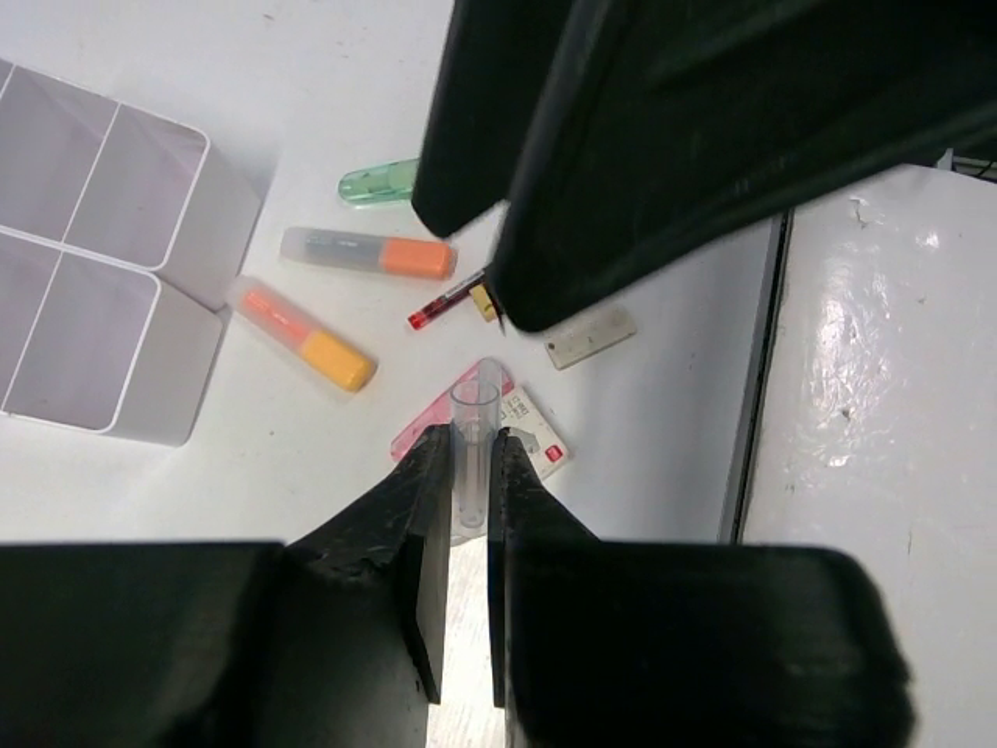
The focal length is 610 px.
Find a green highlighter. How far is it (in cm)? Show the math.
Position in the image: (376, 186)
Edges: (377, 166), (383, 203)
Size in pixels = sqrt((383 - 377)^2 + (203 - 166)^2) = 37 px
True size: about 2.5 cm
Depth = focal length * true size / size in pixels = 610 * 2.5 / 37 = 41.2 cm
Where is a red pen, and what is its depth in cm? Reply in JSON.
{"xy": [461, 289], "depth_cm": 39.3}
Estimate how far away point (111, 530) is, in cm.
38.3
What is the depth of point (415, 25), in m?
0.458
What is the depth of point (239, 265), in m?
0.417
